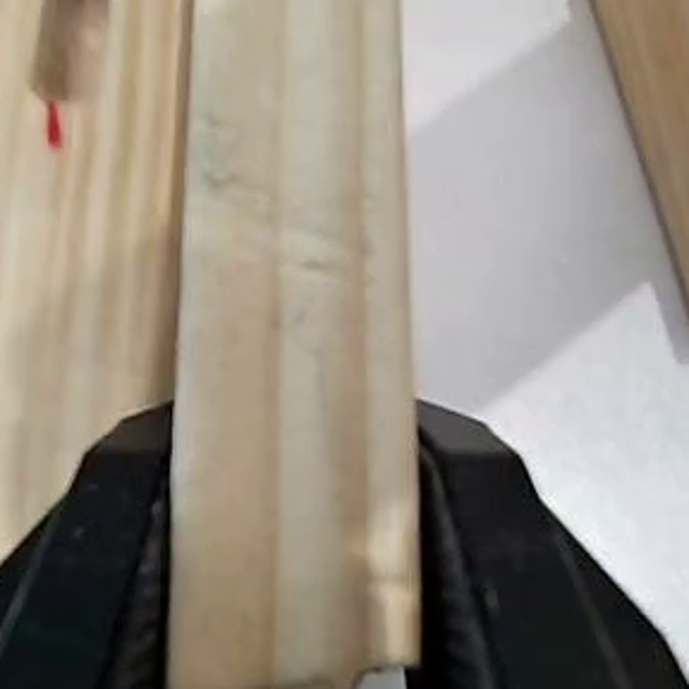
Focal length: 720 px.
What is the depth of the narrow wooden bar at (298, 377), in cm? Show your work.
True span ≈ 2.4 cm
Edge pixels: (175, 377), (412, 377)
Span in the image = 412 - 175 = 237 px
Depth = focal length × true span / span in the image = 720 × 2.4 / 237 = 7.3 cm
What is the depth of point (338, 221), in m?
0.078
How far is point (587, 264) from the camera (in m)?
0.116
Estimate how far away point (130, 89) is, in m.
0.114
